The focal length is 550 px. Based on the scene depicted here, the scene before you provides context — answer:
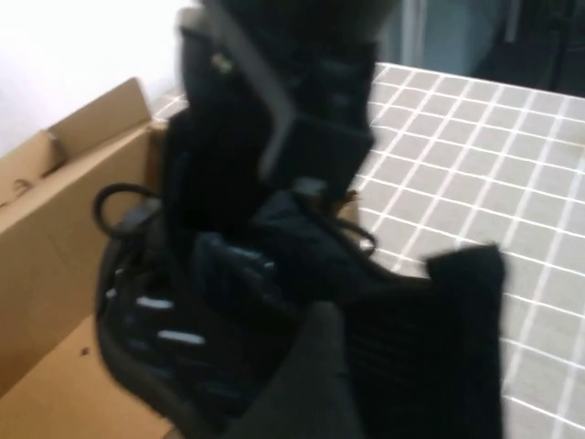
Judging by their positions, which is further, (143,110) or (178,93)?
(178,93)

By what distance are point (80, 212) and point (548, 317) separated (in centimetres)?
39.2

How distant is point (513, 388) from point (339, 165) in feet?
1.122

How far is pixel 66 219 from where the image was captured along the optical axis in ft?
1.480

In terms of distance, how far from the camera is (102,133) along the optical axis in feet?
1.813

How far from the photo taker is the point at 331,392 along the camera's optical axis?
78mm

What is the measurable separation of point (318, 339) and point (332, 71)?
3.33 inches

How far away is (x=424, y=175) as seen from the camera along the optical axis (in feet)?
1.976

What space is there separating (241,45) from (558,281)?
1.385 ft

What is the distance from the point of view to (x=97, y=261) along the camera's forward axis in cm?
48.9

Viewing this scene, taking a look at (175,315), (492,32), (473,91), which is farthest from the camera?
(492,32)

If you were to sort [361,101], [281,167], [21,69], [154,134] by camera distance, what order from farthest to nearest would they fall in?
[21,69], [154,134], [361,101], [281,167]

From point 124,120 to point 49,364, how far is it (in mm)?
228

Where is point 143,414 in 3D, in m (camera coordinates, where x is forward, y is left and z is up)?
(0.417, 0.109, -0.137)

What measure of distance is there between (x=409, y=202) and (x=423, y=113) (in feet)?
0.546

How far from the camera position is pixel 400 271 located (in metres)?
0.507

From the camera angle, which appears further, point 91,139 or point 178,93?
point 178,93

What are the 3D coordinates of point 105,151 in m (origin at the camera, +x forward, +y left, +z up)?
(0.500, 0.165, 0.072)

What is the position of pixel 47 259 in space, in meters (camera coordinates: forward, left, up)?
(0.446, 0.192, -0.022)

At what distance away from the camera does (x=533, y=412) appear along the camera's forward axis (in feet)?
1.304

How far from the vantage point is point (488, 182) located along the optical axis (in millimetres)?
581

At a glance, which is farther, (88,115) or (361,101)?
(88,115)

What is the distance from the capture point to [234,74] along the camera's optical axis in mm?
148
